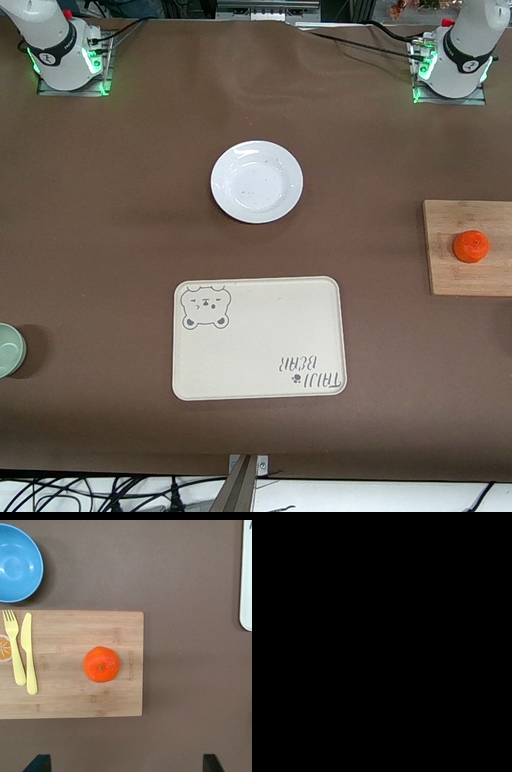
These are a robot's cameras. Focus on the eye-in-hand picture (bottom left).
Depth aside, aligning with the orange at <102, 664> needs a move of 7 cm to the left and 3 cm up.
To be level with the cutting board at <69, 693>, the gripper must still advance 40 cm.
Moving straight along its axis, the tool tip reaches the level of the orange at <102, 664> after 34 cm.
